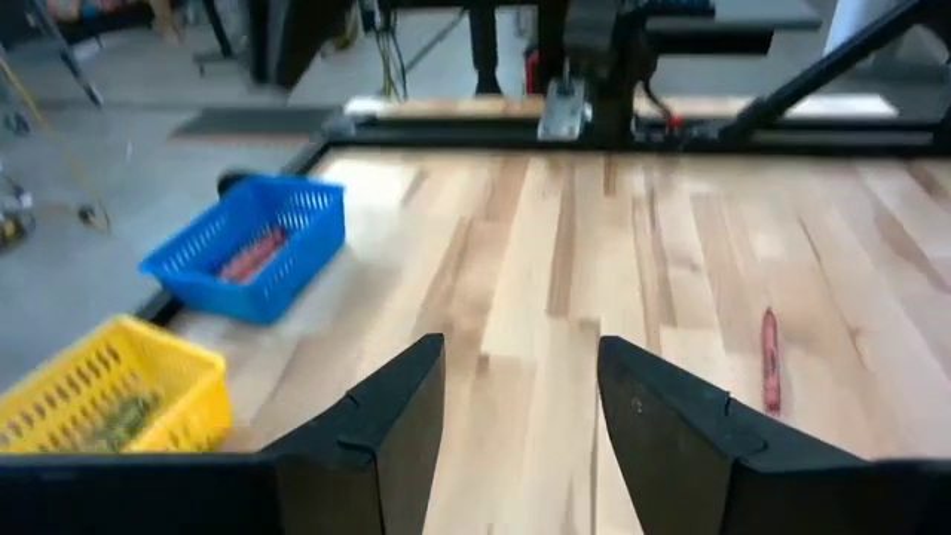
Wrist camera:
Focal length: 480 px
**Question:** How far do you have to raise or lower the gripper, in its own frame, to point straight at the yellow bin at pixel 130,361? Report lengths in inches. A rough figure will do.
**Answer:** Shift 5 in down.

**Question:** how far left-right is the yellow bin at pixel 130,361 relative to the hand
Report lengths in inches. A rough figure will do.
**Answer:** Around 10 in to the left.

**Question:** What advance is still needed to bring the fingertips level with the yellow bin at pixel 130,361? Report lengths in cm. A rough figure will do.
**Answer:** I'd say 20 cm.

